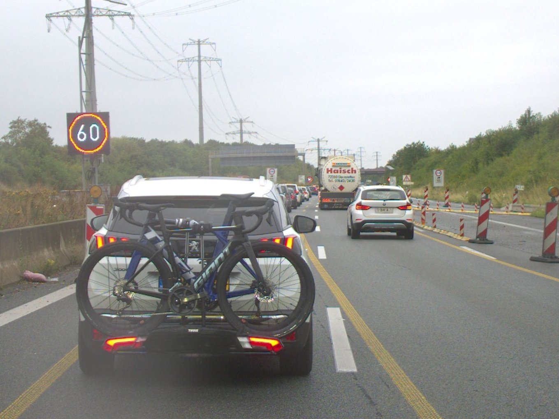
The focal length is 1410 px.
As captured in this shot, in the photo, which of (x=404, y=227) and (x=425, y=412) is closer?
(x=425, y=412)

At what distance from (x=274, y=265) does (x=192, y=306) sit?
960 millimetres

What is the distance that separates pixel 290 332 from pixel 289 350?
0.58 ft

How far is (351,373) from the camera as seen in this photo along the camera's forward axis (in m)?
11.4

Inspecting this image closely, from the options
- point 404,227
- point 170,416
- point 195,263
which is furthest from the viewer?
point 404,227

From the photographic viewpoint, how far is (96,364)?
35.3 ft

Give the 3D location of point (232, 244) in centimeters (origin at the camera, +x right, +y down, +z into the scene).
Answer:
(-33, 24, 984)

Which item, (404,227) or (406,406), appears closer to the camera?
(406,406)

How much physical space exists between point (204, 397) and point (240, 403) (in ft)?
1.02

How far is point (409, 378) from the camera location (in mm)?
11156

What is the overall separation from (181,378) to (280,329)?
0.93 m

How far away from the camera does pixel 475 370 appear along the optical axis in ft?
38.0

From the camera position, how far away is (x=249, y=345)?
9539 millimetres

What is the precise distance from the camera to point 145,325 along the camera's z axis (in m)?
9.93

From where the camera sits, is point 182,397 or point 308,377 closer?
point 182,397

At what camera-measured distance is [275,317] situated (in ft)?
33.3

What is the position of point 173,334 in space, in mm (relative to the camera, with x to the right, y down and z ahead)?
(-714, 843, 9508)

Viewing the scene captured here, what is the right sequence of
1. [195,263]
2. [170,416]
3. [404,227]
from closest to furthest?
[170,416] < [195,263] < [404,227]

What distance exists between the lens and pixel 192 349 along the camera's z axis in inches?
375

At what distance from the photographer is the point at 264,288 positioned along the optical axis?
10.2 m

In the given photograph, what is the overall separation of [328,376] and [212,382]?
45.3 inches

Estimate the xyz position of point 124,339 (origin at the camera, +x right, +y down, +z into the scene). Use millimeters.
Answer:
(-1054, 872, 9525)

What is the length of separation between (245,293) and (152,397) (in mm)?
1122
